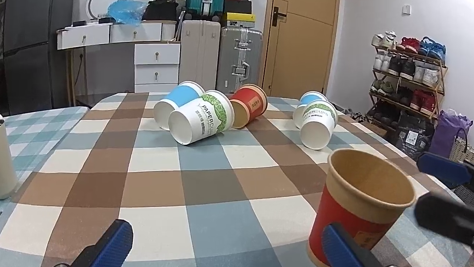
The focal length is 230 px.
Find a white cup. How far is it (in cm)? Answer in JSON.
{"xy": [209, 114], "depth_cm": 32.6}
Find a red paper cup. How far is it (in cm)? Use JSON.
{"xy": [250, 101], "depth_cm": 40.2}
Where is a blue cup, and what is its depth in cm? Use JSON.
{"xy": [188, 91], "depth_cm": 38.2}
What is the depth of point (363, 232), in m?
0.12
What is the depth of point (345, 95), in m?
2.31
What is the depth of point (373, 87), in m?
1.63
